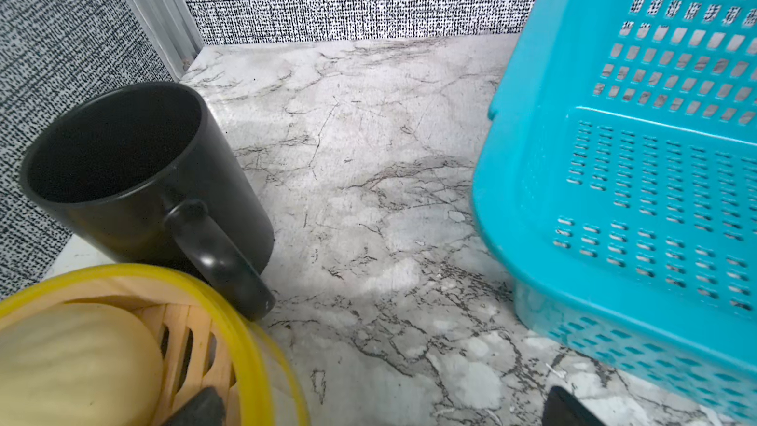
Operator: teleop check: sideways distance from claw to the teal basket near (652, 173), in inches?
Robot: right by 7.7
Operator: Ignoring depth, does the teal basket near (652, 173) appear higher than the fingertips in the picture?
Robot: yes
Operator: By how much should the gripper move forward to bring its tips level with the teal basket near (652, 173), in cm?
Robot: 15.4
